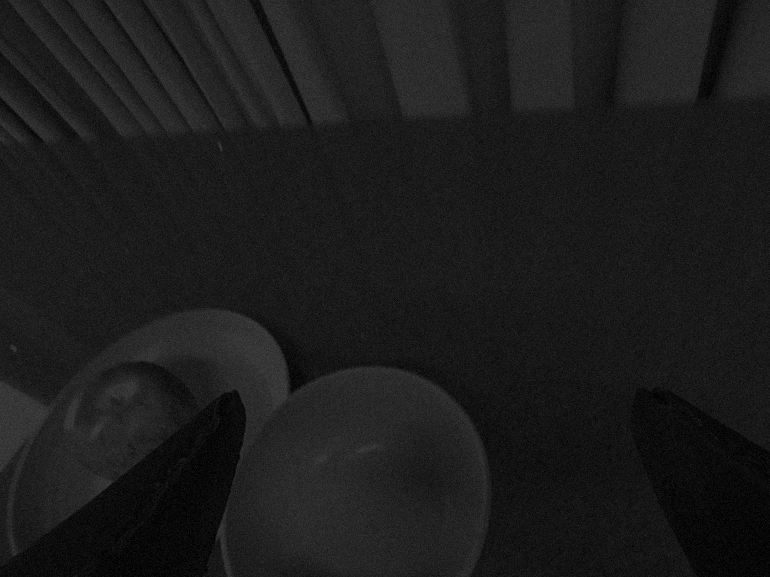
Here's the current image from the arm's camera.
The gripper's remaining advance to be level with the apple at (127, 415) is 5.7 in.
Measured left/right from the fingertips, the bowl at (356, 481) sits 1.0 in to the left.
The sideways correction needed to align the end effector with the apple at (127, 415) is 6.7 in to the left.
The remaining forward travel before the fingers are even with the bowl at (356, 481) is 4.7 in.
